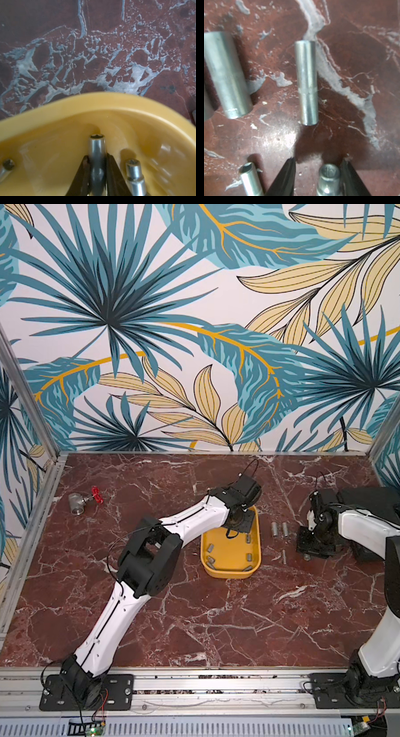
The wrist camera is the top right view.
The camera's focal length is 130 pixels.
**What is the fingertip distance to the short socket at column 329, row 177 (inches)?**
0.4 inches

